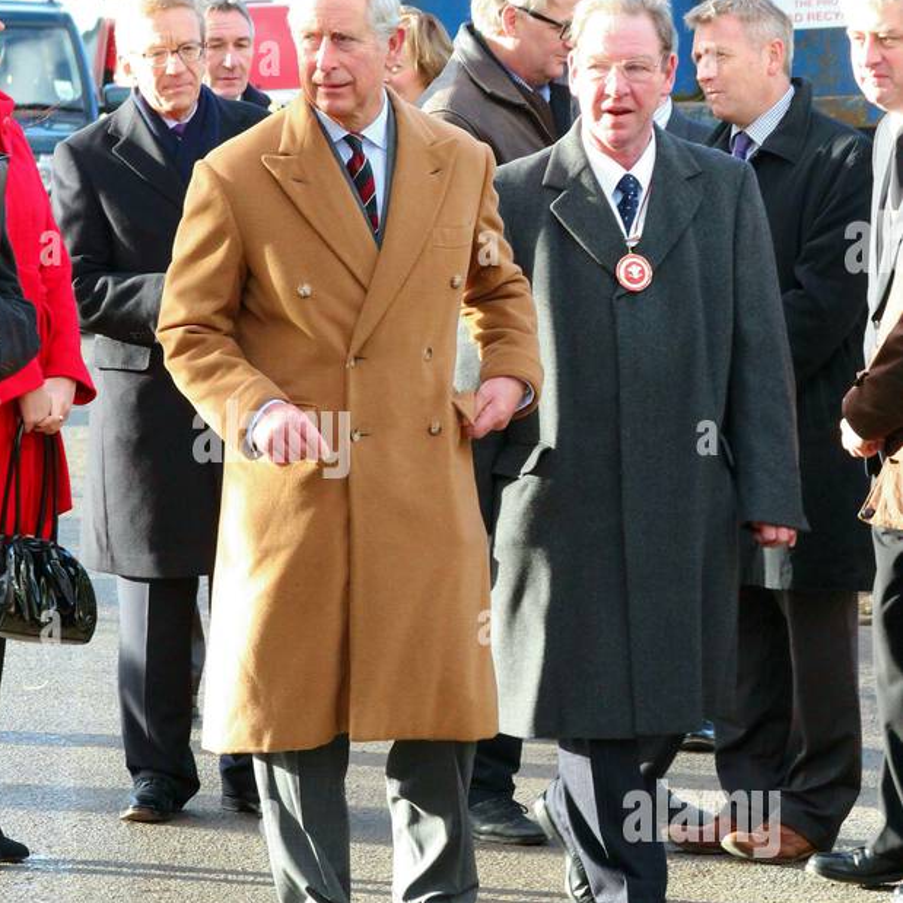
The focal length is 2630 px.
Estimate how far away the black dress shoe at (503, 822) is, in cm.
697.7
